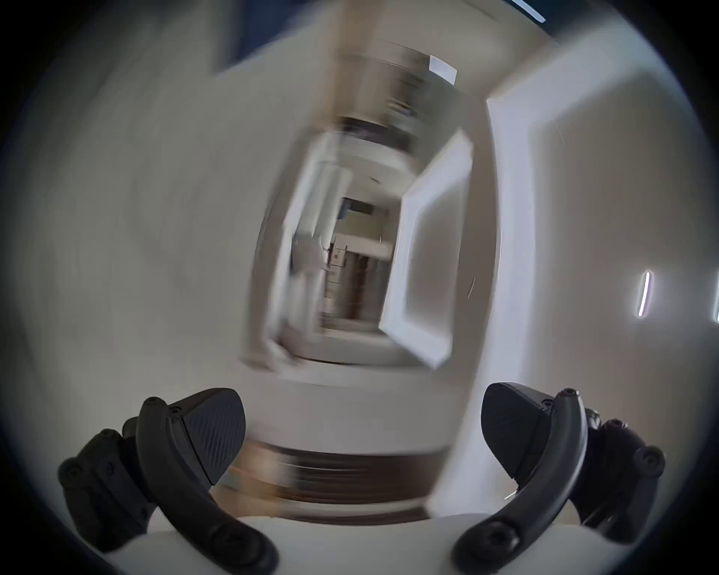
> What depth does the camera see the spot at 477,225 at?
(A) 0.38 m
(B) 2.15 m
(C) 0.68 m
(D) 1.21 m
B
> Estimate depth: the spot at 286,110.
(A) 1.68 m
(B) 0.84 m
(C) 0.42 m
B
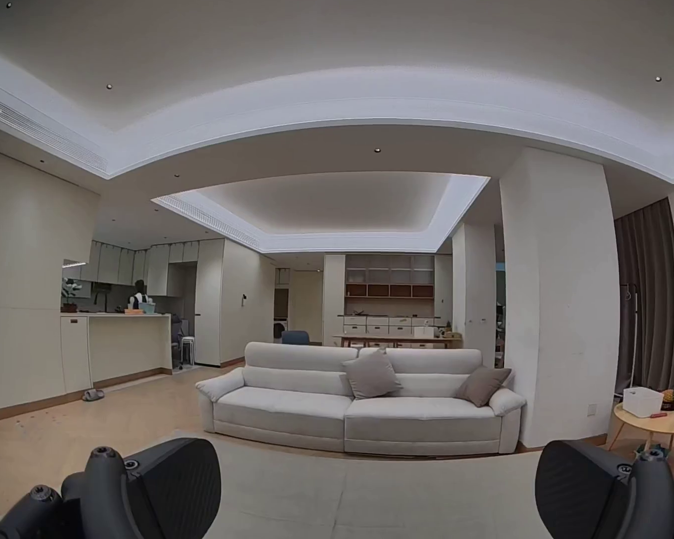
> What depth does the camera see the spot at 355,270 at?
(A) 23.19 m
(B) 5.85 m
(C) 2.94 m
(D) 11.65 m
B
> Estimate depth: the spot at 284,64.
(A) 0.19 m
(B) 1.68 m
(C) 0.40 m
(D) 0.82 m
B
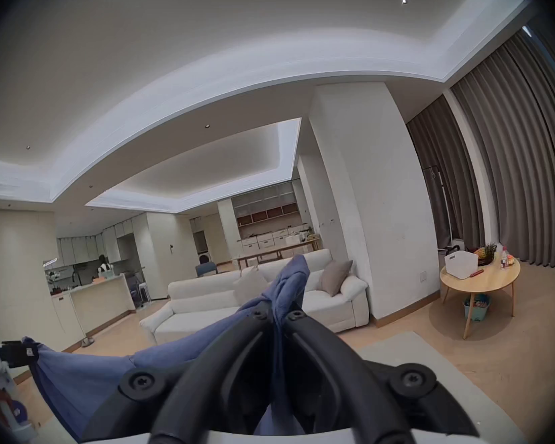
> What depth does the camera see the spot at 417,243 at?
(A) 2.84 m
(B) 1.48 m
B
> Estimate depth: the spot at 299,141.
(A) 2.90 m
(B) 1.59 m
(C) 0.87 m
A
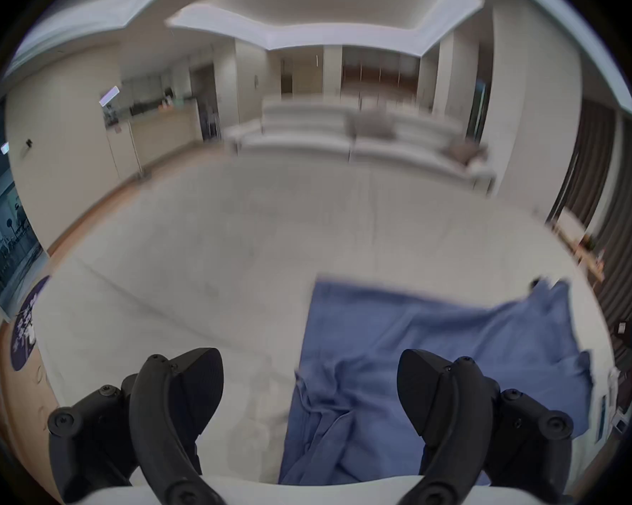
> What depth does the camera see the spot at 163,317 at?
(A) 0.25 m
(B) 0.35 m
A
> Estimate depth: the spot at 317,373.
(A) 0.21 m
(B) 0.14 m
A
